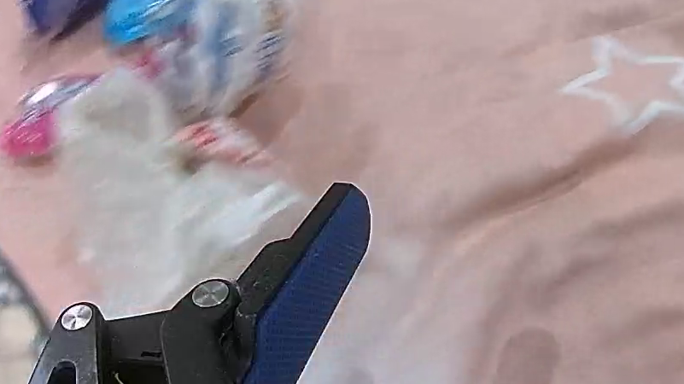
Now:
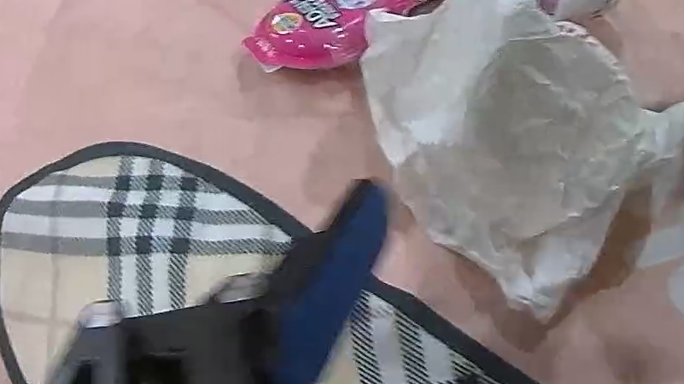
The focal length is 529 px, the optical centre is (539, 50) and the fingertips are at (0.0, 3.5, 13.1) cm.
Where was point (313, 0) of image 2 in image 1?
[34, 101]
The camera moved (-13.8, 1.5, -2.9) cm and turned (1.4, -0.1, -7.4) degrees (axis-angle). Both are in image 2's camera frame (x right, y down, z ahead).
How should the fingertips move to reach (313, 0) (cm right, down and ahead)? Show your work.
In image 1: (34, 101)
Lens distortion: too large to triangulate
Estimated depth ≈ 17.7 cm
Right of the camera ≈ -8.1 cm
Down from the camera ≈ -1.8 cm
Offset = (right, down, depth) − fingertips = (-8.1, -1.8, 17.7) − (0.0, 3.5, 13.1) = (-8.1, -5.3, 4.6) cm
Between the fingers? no
